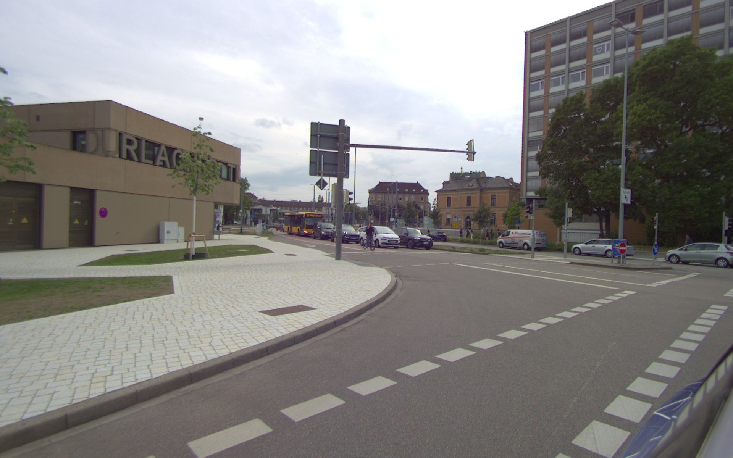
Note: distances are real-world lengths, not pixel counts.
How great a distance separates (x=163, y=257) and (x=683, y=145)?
40482mm

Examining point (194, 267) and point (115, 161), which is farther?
point (115, 161)

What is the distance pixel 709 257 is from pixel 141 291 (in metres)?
31.0

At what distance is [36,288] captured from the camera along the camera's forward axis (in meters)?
8.93

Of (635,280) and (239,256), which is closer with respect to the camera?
(635,280)

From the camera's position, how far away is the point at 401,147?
61.4ft

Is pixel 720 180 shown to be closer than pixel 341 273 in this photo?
No

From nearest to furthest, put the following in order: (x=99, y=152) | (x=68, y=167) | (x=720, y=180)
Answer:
(x=68, y=167)
(x=99, y=152)
(x=720, y=180)

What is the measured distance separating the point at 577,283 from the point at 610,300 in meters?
2.59

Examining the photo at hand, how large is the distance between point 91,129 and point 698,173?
161ft

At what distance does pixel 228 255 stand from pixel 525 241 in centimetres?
2968

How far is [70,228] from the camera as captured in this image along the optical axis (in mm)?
18531

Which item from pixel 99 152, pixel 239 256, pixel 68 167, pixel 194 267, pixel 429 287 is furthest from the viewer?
pixel 99 152

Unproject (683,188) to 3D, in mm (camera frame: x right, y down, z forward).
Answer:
(28883, -3106, 34049)

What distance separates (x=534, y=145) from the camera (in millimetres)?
73893

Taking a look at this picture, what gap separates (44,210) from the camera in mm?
16980

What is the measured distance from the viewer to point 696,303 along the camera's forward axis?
8018mm

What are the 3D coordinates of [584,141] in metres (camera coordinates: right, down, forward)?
(22.66, -8.15, 38.58)

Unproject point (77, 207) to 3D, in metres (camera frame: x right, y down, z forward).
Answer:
(-14.13, -0.81, 18.85)

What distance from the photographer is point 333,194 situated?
1744 cm

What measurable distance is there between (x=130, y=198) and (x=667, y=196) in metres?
41.9

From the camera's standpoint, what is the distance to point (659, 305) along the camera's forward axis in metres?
7.68

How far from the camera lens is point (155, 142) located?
23319 mm
